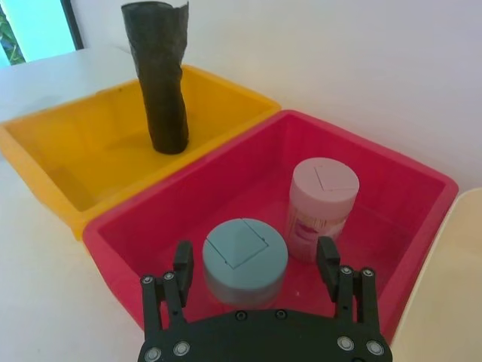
the pink-lidded jar at pixel x=324, y=199 width estimate = 4.4 centimeters
distance camera to the blue-lidded jar at pixel x=245, y=257 = 16.4 centimeters
range to the pink-lidded jar at pixel x=324, y=199 = 20.3 centimeters
the pink-lidded jar at pixel x=324, y=199 actual length = 8.7 centimeters
Euclidean distance the pink-lidded jar at pixel x=324, y=199 to the blue-lidded jar at pixel x=245, y=257 = 7.4 centimeters
